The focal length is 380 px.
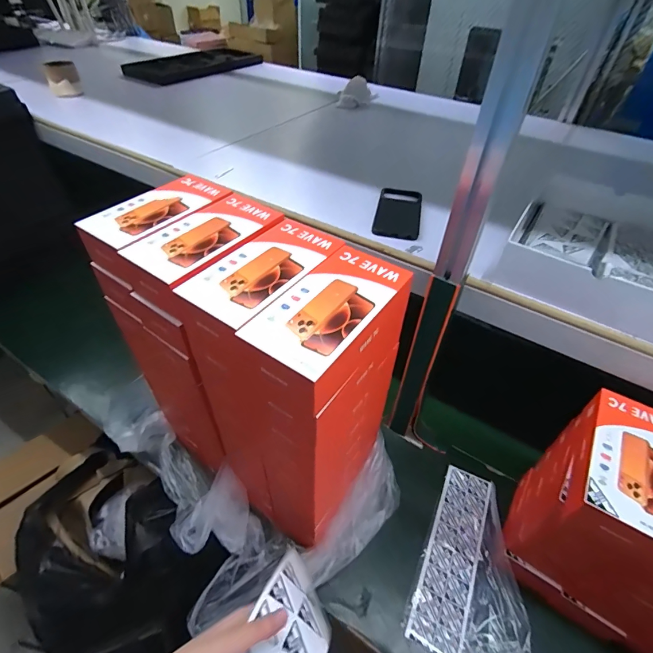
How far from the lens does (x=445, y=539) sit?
0.693 metres

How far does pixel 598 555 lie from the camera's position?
0.492m

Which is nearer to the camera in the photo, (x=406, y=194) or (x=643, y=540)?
(x=643, y=540)

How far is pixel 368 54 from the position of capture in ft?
6.886

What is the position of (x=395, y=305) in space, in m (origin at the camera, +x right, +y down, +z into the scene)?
(0.072, -0.022, 0.396)

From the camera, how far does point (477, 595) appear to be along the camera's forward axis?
633 mm

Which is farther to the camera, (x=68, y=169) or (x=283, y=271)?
(x=68, y=169)

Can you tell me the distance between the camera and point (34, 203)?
1.019 m

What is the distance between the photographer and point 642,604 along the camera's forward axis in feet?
1.670

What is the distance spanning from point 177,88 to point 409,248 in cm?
120.1

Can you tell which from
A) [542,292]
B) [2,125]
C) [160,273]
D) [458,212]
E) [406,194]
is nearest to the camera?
[160,273]

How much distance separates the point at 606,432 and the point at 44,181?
4.383ft

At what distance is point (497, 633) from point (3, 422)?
2083 millimetres

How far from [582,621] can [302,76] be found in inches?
68.43

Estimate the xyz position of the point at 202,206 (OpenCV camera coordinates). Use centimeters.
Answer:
(-16.3, -15.8, 49.9)

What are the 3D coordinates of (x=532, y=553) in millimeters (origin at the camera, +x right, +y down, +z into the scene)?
(327, 361, 603)

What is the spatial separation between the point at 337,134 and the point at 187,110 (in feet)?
2.096

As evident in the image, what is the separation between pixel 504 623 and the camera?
23.77 inches

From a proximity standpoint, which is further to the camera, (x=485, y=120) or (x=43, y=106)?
(x=43, y=106)

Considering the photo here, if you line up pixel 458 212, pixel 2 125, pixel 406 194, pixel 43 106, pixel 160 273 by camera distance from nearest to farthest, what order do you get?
pixel 160 273 < pixel 458 212 < pixel 406 194 < pixel 2 125 < pixel 43 106

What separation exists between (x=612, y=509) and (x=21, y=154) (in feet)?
4.546

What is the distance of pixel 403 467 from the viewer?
2.592 ft

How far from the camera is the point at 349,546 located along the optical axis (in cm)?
65.4
